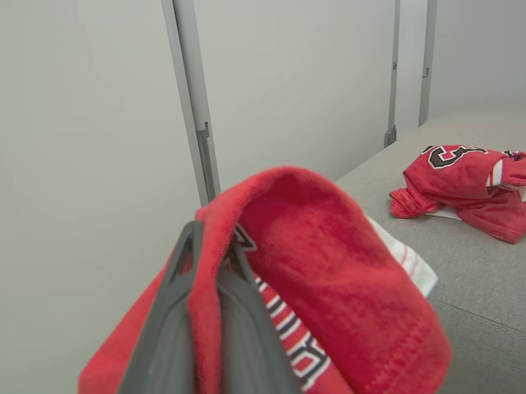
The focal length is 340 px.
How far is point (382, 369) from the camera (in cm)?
9.4
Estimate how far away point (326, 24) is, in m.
0.98
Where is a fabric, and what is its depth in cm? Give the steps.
Location: (465, 177)
Edge pixels: (472, 225), (490, 150)
Span in pixels = sqrt((490 - 472)^2 + (225 - 150)^2) = 77 px
Real span: about 10.4 cm
Distance = focal length * real span / span in pixels = 340 * 10.4 / 77 = 45.9 cm
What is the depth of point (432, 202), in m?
0.49
